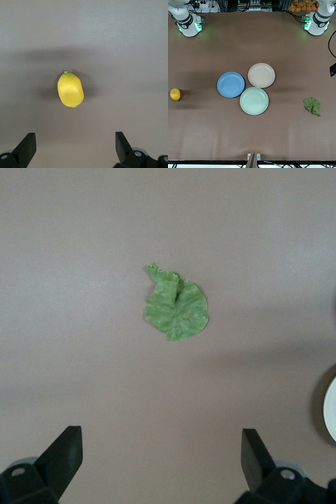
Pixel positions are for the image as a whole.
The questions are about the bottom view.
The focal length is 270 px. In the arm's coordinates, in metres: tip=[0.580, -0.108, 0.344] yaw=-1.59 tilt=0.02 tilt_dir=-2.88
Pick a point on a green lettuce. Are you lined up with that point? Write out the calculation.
Green lettuce: at (177, 305)
Going straight down, the gripper lands at: (172, 352)
Offset right in the image: about 0.011 m
Offset up in the image: about 0.085 m
Image right, in the arm's axes = (cos(yaw), sin(yaw)) = (cos(-1.59), sin(-1.59)) = (-0.019, -1.000)
Image up, in the arm's axes = (-sin(yaw), cos(yaw)) = (1.000, -0.019)
Move = offset right * image right + offset up * image up = 0.011 * (-0.019, -1.000) + 0.085 * (1.000, -0.019) = (0.085, -0.013) m
Goal = tip + move = (0.580, -0.108) + (0.085, -0.013) = (0.665, -0.121) m
Distance to move = sqrt(0.085^2 + (-0.013)^2) = 0.086 m
Lined up (within 0.02 m)? 0.086 >= 0.02, so no
